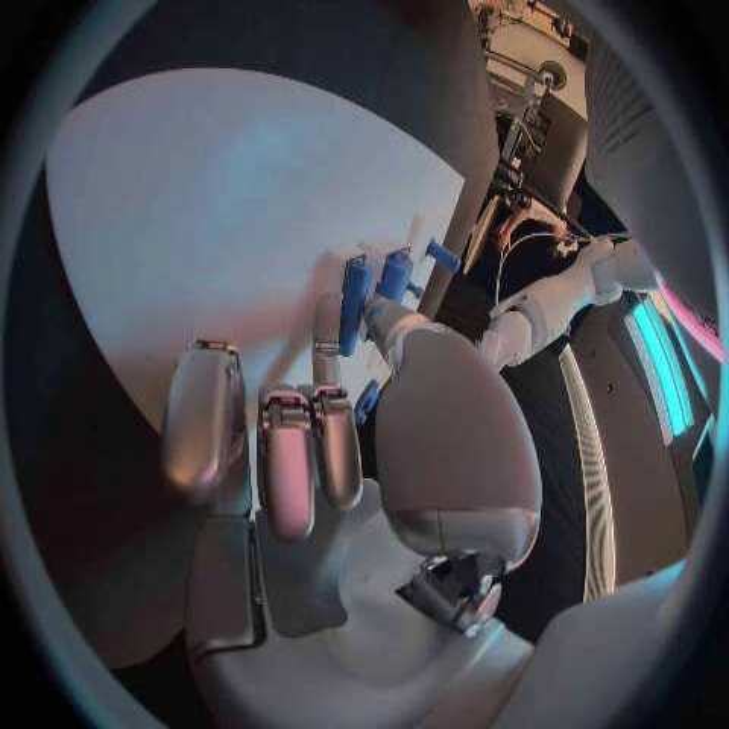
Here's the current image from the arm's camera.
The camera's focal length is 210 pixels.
Query: What depth would a depth sensor at the camera report for pixel 533,324 (meters)? Reply in plain English.
Result: Around 0.311 m.
Query: So how far away from us is pixel 347,151 in this picture (meters)? Reply in plain English.
Result: Around 0.082 m.
Query: Of pixel 429,219 and pixel 292,343, which one is farther from the camera? Reply in plain English.
Result: Pixel 429,219 sits farther back.
Query: Is the distance from the camera to pixel 313,222 greater than the distance to pixel 362,383?
Result: nope
